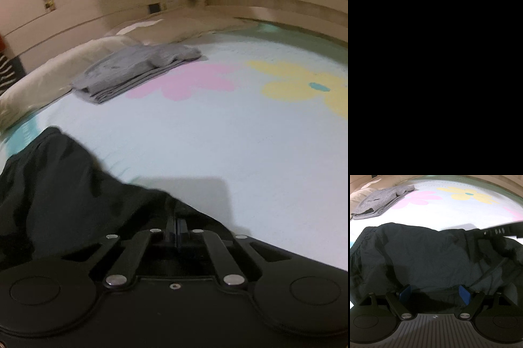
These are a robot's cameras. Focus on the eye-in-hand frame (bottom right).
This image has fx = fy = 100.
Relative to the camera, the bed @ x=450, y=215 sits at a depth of 10.9 in.
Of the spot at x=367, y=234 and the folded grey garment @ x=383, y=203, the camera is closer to the spot at x=367, y=234.
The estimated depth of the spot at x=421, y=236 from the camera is 7.1 in.
